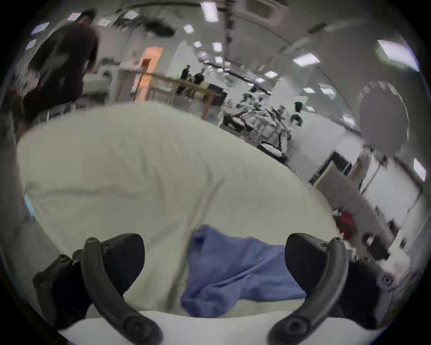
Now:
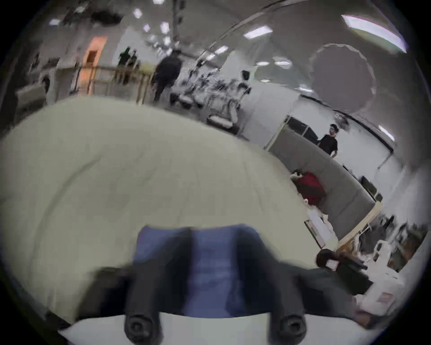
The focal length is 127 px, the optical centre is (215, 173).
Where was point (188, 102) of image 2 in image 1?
[241, 124]
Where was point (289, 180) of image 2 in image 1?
[332, 216]
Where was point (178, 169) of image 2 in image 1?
[273, 198]
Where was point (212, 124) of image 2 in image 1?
[265, 151]
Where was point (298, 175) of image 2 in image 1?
[339, 213]
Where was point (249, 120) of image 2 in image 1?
[296, 151]
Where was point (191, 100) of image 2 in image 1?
[243, 122]
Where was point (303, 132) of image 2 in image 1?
[344, 168]
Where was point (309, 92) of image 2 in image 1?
[351, 124]
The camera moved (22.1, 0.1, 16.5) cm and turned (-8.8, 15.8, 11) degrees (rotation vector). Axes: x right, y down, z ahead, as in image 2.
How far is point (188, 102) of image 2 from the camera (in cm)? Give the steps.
Match in image 1: (241, 124)
Lens distortion: too large to triangulate
Depth ≈ 314.7 cm
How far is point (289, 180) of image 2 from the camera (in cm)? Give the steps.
Match in image 1: (332, 216)
Lens distortion: too large to triangulate
Depth ≈ 86.3 cm
